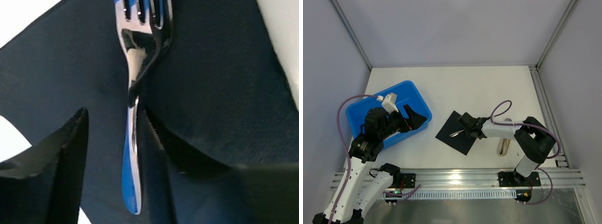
How distant is the fork at <135, 47> from the gripper fingertips? Answer in m.

around 0.043m

